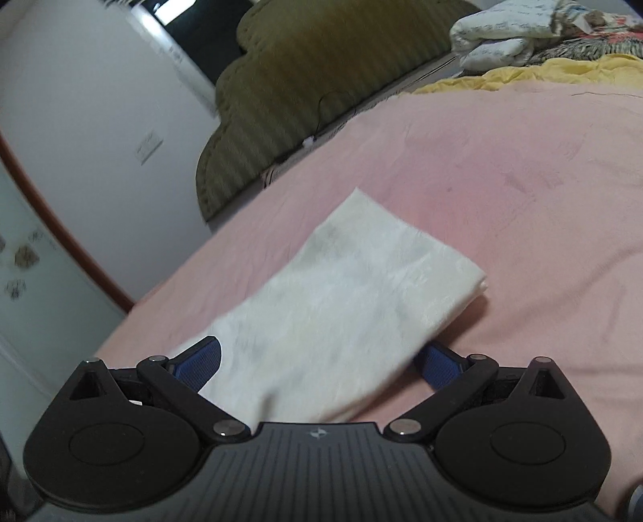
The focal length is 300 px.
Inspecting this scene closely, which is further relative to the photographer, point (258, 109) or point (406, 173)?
point (258, 109)

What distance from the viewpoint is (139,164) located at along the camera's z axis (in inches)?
50.99

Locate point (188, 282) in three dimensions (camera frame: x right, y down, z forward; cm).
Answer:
(-26.6, 2.6, 54.6)

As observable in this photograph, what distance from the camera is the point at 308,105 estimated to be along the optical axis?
1265 millimetres

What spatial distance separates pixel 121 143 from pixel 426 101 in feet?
5.020

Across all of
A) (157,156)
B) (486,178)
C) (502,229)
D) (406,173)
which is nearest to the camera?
(502,229)

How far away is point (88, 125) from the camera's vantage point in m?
1.136

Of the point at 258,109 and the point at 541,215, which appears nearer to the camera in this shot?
the point at 541,215

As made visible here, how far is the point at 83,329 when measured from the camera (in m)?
1.228

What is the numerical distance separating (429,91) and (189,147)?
122.3 cm

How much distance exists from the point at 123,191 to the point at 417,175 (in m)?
1.619

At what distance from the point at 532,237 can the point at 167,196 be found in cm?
160.6

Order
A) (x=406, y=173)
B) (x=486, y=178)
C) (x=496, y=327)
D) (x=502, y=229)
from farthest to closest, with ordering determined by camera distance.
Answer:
1. (x=406, y=173)
2. (x=486, y=178)
3. (x=502, y=229)
4. (x=496, y=327)

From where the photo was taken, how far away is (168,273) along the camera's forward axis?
1581 millimetres

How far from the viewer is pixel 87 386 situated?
62mm

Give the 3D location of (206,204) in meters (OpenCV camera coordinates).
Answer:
(-0.594, -0.324, 1.408)

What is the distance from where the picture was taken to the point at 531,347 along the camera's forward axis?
0.106 meters

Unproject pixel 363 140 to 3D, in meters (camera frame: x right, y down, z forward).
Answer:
(0.069, -0.227, 0.495)

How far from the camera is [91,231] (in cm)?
138.2

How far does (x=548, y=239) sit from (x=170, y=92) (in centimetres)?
163.4

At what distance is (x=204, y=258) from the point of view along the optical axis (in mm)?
597

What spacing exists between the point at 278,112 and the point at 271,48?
337 mm

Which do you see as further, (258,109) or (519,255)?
(258,109)
